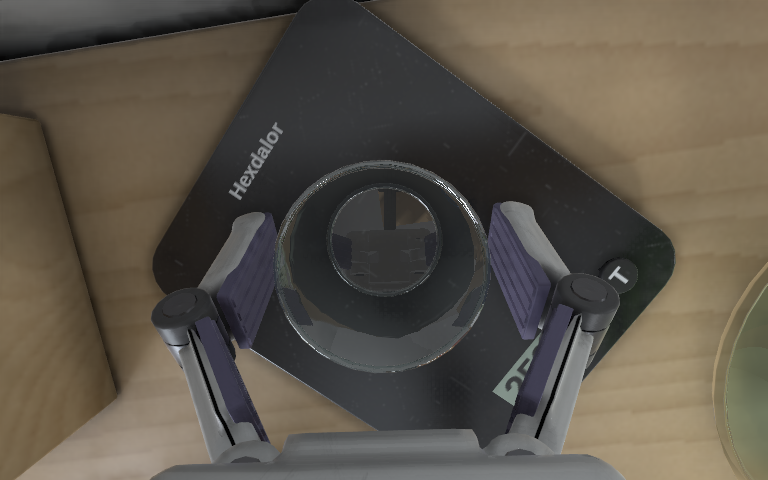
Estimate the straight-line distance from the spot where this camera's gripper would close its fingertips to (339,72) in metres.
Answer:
0.085

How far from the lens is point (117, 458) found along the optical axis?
0.219 metres

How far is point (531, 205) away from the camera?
0.173 metres

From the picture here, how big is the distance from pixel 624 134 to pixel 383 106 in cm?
12.5

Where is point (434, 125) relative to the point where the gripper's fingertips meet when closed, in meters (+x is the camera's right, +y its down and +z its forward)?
(0.024, -0.054, 0.031)

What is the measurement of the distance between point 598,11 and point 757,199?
12.9 cm

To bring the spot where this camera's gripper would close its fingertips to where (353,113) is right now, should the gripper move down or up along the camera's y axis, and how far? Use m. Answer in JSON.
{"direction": "up", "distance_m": 0.060}

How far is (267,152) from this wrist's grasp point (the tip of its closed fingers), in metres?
0.077

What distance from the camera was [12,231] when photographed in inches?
6.53

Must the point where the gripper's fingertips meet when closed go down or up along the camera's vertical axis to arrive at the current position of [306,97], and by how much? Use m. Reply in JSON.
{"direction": "up", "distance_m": 0.067}

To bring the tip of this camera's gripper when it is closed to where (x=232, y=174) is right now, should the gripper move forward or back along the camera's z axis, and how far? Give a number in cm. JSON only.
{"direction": "forward", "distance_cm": 3.6}

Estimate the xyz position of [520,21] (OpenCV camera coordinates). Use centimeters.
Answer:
(6.7, -10.7, 17.6)

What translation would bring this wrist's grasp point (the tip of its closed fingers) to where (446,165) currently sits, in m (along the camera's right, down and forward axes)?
(0.030, -0.036, 0.034)

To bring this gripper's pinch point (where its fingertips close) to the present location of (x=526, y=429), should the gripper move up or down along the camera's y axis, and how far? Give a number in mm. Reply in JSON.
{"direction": "down", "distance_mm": 38}

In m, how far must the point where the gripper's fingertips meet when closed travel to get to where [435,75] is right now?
0.084

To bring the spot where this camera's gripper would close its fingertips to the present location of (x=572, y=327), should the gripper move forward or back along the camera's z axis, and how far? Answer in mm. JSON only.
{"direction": "back", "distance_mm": 50}

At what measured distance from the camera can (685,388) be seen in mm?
206

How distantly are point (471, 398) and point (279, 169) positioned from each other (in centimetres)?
15.3

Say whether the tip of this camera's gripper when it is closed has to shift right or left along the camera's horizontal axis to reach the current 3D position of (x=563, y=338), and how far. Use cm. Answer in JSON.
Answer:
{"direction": "right", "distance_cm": 4.2}

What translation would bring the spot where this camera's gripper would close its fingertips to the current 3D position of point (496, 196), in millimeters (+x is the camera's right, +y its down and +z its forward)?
(54, -22, 36)
